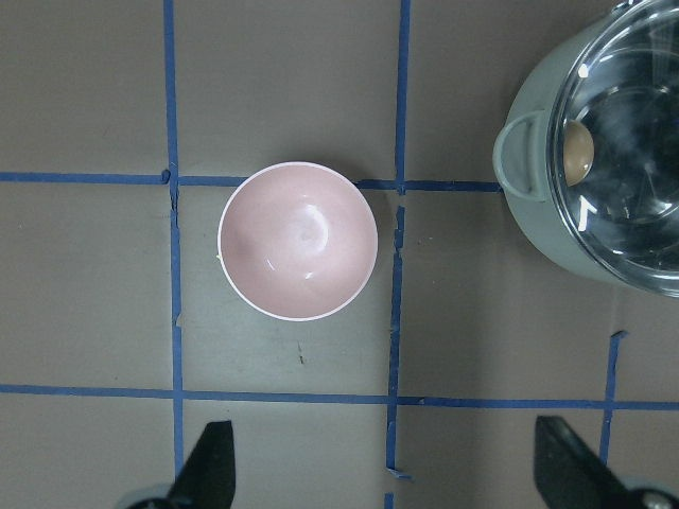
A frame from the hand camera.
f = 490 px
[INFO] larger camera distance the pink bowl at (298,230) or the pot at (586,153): the pink bowl
